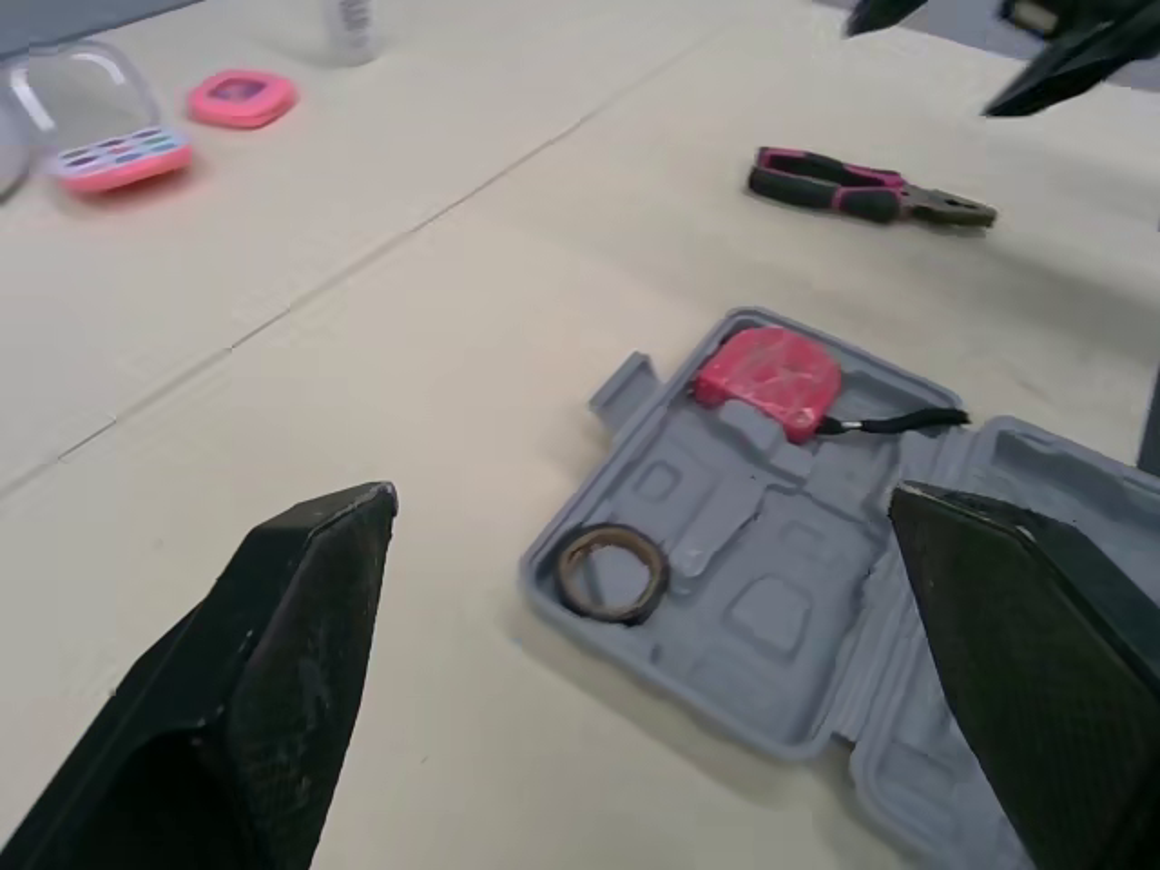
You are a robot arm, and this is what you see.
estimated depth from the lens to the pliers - 17.7 in
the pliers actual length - 6.0 in
